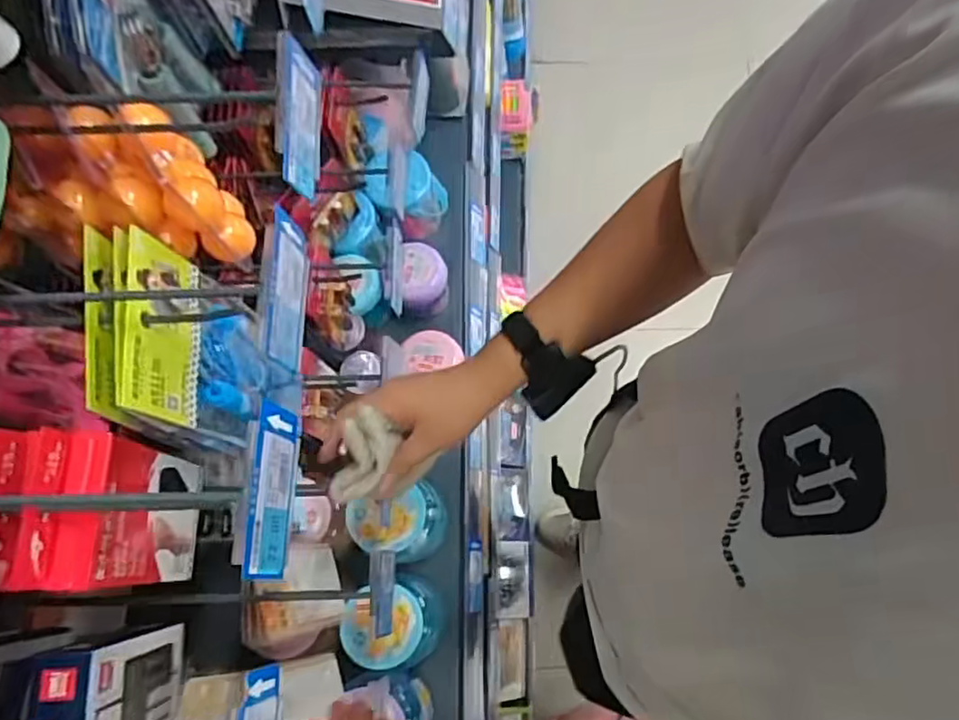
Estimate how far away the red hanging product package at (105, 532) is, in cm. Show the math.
Edge pixels: (18, 513), (197, 513)
Actual size ~ 13.1 cm
Size in pixels = 197 - 18 = 179 px
Focal length ~ 630 px
Distance from the camera = focal length * actual size / size in pixels = 630 * 13.1 / 179 = 46.1 cm
